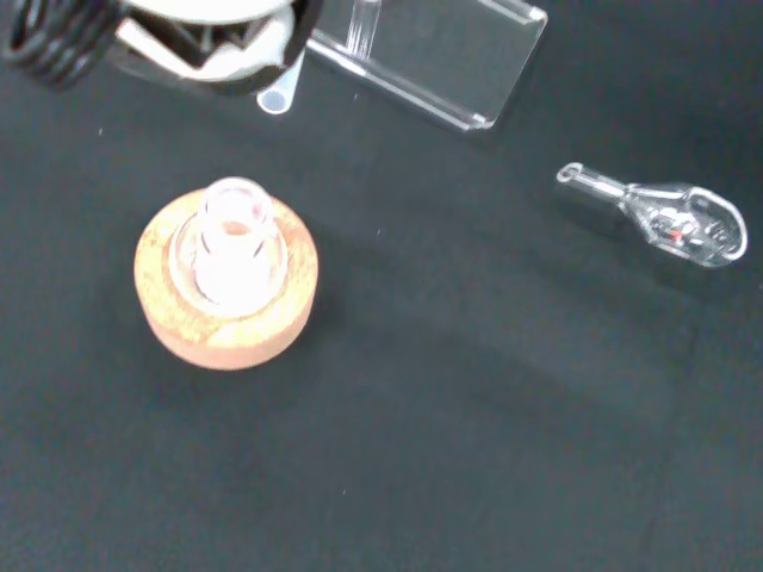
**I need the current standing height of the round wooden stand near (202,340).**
I'd say 3.1 centimeters.

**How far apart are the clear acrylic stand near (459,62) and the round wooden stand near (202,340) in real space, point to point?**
About 22.8 centimeters apart.

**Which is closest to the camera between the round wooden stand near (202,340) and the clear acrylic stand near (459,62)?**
The round wooden stand is in front.

